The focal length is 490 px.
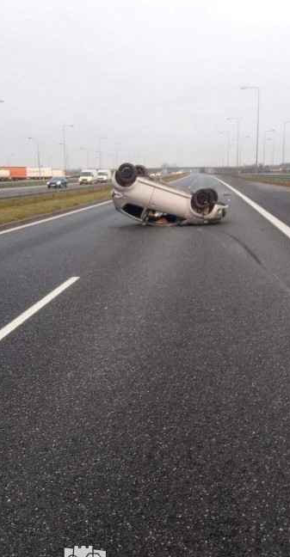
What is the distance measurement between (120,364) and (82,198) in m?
25.7

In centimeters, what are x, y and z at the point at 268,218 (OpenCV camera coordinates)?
(417, -203, 1638)

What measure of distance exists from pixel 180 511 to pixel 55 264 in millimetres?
7201

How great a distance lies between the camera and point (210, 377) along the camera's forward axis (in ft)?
12.9

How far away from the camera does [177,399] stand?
358 centimetres

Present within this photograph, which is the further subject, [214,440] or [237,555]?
[214,440]

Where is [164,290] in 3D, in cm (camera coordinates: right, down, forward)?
(28, 18, 697)

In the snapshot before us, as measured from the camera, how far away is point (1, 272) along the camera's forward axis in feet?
27.9

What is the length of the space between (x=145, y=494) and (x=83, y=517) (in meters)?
0.34

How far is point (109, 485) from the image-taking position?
264 centimetres

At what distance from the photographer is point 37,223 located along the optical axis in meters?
16.8

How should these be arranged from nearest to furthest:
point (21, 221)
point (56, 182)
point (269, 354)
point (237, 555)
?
point (237, 555), point (269, 354), point (21, 221), point (56, 182)

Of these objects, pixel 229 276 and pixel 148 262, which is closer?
pixel 229 276

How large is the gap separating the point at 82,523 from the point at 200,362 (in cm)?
210

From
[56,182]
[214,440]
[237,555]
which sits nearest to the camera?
[237,555]

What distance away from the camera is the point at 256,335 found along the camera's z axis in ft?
16.2

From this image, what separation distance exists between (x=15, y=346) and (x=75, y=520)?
260 cm

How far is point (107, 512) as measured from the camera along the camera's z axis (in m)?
2.43

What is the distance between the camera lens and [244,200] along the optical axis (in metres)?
25.6

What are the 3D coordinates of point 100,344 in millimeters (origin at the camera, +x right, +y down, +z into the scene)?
(-439, 646, 4811)

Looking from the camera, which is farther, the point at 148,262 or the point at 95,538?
the point at 148,262

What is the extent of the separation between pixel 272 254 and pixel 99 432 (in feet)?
23.5

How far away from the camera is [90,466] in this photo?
2.82m
